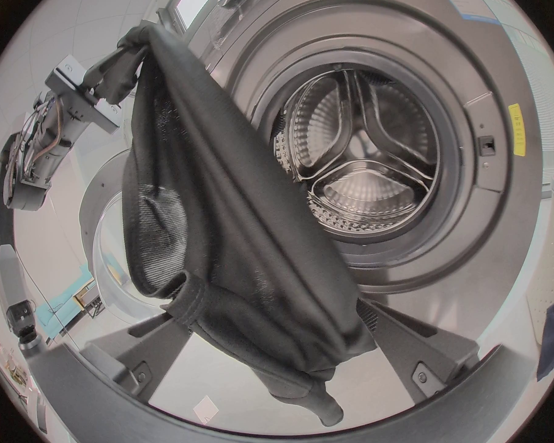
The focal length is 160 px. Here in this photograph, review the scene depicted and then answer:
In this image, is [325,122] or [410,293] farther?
[325,122]

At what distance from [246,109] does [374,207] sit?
449 millimetres

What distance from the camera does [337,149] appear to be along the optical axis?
0.431 meters

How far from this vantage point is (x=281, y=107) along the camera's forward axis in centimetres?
23.1

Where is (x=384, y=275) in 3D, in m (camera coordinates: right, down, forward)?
(0.182, 0.091, 0.230)

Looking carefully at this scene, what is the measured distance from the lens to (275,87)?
0.175m

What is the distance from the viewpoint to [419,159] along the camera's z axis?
31.7cm

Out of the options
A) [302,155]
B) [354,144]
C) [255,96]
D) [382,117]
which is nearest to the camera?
[255,96]

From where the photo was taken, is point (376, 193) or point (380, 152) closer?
point (380, 152)

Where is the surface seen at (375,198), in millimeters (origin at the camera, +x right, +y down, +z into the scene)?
(309, -70, 445)

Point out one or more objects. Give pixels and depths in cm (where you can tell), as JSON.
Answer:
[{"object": "drum", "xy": [363, 163], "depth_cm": 40.9}, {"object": "garment", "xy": [229, 229]}]

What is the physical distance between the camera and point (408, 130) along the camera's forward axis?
0.980 feet

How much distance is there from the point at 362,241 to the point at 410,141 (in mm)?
306

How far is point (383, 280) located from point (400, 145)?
34.4 cm

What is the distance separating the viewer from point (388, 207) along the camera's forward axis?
428mm

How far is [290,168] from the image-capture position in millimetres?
561

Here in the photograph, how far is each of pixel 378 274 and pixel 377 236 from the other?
72 mm

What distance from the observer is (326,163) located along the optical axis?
48.2 cm
